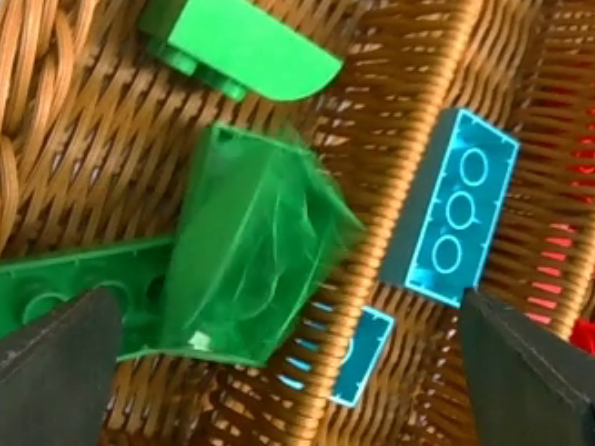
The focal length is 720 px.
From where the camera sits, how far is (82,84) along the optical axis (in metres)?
0.190

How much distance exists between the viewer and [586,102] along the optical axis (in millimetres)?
256

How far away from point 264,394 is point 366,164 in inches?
2.74

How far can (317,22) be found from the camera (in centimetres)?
22.5

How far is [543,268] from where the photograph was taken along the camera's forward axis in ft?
0.807

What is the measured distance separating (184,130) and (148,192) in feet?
0.068

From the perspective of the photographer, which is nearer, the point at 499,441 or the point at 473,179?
the point at 499,441

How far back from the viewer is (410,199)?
237 mm

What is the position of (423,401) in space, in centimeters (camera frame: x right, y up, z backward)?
(4.7, -6.6, -26.4)

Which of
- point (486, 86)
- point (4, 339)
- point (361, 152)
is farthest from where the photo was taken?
point (486, 86)

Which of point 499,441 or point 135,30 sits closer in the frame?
point 499,441

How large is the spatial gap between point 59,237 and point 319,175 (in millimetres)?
71

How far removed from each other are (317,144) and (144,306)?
7.4 centimetres

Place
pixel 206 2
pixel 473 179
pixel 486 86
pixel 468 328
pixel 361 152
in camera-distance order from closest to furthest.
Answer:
pixel 468 328 → pixel 206 2 → pixel 361 152 → pixel 473 179 → pixel 486 86

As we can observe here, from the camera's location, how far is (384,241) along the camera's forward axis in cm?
19.0

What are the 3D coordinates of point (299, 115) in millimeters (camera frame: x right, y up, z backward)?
(1, 34, -225)

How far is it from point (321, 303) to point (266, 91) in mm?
58

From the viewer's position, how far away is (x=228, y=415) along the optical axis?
205 millimetres

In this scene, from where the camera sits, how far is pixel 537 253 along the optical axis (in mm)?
249

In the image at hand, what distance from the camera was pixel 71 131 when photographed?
0.625ft

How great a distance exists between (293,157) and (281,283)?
0.107 ft

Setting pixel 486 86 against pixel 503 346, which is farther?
pixel 486 86

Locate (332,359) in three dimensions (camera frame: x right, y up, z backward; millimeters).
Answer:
(9, -35, -185)
